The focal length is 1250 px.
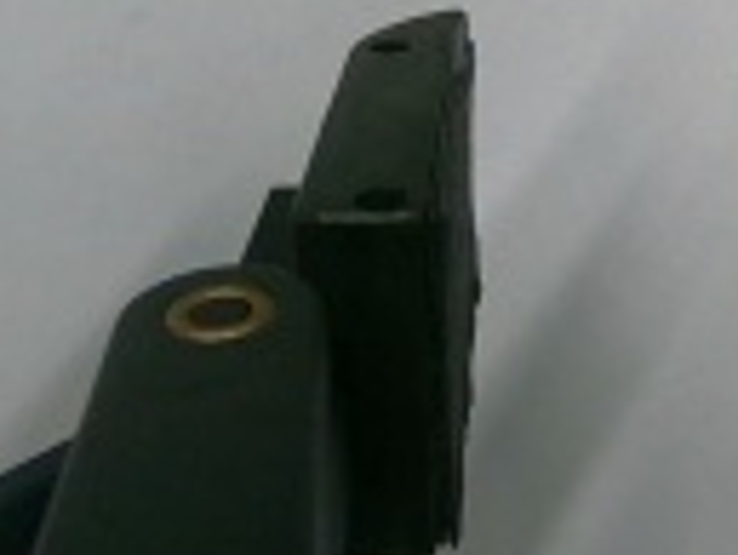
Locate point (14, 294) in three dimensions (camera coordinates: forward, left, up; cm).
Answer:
(13.4, 3.6, -0.1)

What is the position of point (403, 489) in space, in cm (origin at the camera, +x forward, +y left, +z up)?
(8.2, -0.3, -1.4)

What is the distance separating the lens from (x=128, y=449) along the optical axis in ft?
0.22

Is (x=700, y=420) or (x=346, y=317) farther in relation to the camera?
(x=700, y=420)

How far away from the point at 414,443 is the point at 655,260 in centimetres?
6.3

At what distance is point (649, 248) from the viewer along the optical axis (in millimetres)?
136

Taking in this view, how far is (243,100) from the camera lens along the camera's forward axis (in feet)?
0.46

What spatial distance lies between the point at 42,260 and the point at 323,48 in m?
0.04

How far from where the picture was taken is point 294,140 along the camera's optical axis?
14.0 centimetres

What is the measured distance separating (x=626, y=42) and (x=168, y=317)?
0.281 ft

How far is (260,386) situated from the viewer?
0.227ft

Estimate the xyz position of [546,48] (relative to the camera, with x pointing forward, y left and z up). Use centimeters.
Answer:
(14.4, -2.1, 2.7)

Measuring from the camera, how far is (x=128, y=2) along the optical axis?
0.14 metres

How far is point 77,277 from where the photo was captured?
0.14 metres

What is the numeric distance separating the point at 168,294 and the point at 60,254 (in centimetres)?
6.2

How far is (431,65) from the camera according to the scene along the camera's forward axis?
96 millimetres

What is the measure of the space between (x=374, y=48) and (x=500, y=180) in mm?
41

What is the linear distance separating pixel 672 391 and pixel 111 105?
69mm

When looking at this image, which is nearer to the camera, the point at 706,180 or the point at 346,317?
the point at 346,317

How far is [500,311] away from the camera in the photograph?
13.4 centimetres
